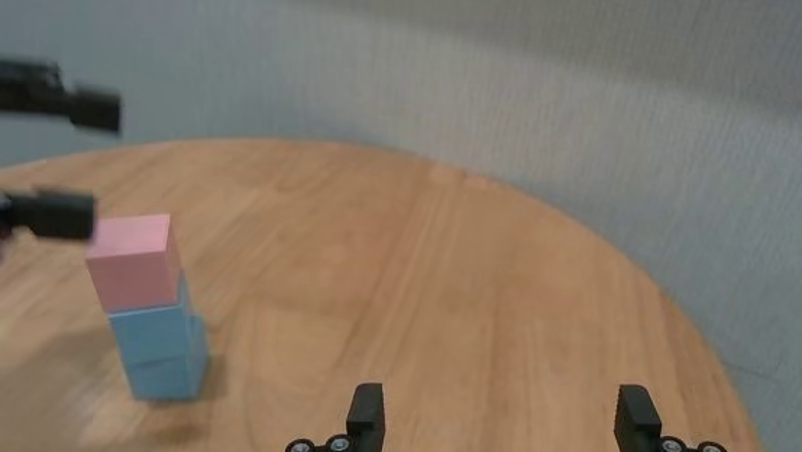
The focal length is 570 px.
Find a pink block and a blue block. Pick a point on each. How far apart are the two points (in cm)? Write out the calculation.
Pink block: pixel (133, 260), depth ≈ 23.7 cm
Blue block: pixel (171, 377), depth ≈ 27.8 cm
Difference in the image plane ≈ 5.8 cm
Depth difference = 27.8 − 23.7 = 4.1 cm
Straight-line distance = √(difference in the image plane² + depth difference²) = √(5.8² + 4.1²) = 7.1 cm
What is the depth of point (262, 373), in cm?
30.7
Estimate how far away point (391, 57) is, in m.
0.513
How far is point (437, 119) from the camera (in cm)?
52.6
